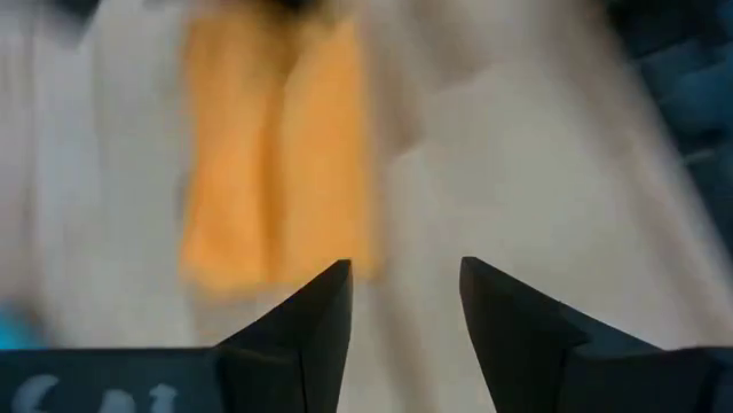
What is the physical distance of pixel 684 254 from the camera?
14.8 centimetres

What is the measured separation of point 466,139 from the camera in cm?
17.5

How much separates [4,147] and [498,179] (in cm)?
29.3

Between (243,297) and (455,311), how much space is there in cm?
10.0

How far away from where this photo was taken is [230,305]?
0.180 m

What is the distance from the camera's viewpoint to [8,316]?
0.198m

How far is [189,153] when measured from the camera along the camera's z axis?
202 millimetres

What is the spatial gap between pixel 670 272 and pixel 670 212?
0.025 metres

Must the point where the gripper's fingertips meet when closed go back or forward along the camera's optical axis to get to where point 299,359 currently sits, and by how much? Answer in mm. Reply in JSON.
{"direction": "back", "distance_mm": 53}

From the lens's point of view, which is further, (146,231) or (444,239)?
(146,231)

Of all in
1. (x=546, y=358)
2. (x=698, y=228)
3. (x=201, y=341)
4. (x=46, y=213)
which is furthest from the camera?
(x=46, y=213)

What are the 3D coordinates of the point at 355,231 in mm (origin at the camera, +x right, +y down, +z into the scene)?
(-7, 10, 175)

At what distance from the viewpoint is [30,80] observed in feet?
0.773

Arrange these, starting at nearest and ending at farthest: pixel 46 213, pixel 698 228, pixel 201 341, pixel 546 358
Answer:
pixel 546 358 → pixel 698 228 → pixel 201 341 → pixel 46 213

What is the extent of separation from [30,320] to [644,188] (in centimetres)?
31.1

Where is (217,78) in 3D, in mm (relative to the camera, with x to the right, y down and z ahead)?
(-82, -71, 199)

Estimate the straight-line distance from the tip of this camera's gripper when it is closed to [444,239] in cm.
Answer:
6.3

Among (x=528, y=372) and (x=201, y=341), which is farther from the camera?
(x=201, y=341)

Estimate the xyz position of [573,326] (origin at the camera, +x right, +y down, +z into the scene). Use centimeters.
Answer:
(3.6, 2.0, 6.4)

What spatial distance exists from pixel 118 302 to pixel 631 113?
0.265 m

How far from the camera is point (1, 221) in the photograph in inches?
8.53

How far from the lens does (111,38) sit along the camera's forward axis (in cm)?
23.0

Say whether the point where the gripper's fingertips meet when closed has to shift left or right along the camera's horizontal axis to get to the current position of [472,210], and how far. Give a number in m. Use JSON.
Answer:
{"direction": "right", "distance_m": 0.036}

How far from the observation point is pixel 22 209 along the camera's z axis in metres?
0.216

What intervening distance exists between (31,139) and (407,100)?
0.755ft

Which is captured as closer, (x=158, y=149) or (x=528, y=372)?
(x=528, y=372)

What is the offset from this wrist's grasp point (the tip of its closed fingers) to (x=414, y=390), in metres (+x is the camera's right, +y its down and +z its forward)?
(0.009, 0.057, 0.047)
